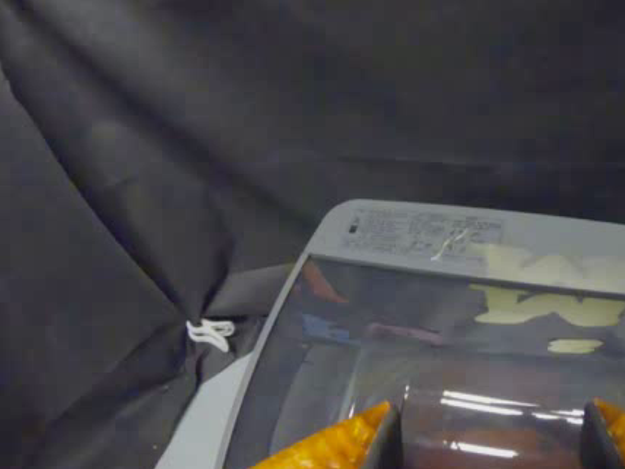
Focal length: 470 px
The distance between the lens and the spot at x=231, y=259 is 1132 mm.
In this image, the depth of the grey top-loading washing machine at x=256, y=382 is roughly 348 mm.
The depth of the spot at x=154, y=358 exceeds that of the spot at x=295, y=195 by 307 mm.
